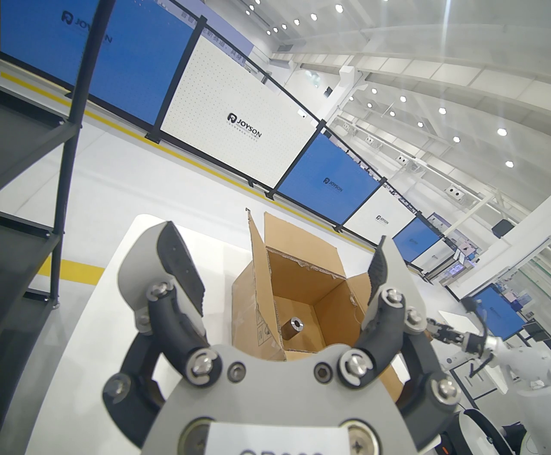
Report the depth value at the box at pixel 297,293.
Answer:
The camera is 0.63m from the box at pixel 297,293.
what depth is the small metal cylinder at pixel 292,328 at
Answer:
Estimated at 0.51m.
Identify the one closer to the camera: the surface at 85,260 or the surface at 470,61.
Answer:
The nearer one is the surface at 85,260.
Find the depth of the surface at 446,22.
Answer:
The camera is 3.48m from the surface at 446,22.
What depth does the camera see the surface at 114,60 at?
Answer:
Looks like 1.60m.
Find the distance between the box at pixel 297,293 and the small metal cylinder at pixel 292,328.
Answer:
They're about 0.13m apart.
